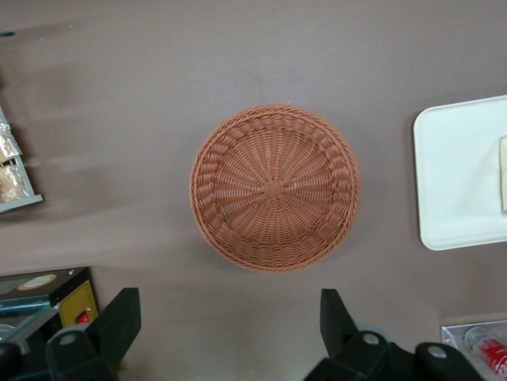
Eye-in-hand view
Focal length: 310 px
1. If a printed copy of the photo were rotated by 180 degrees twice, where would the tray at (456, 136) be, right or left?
Right
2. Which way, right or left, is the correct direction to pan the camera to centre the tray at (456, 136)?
Right
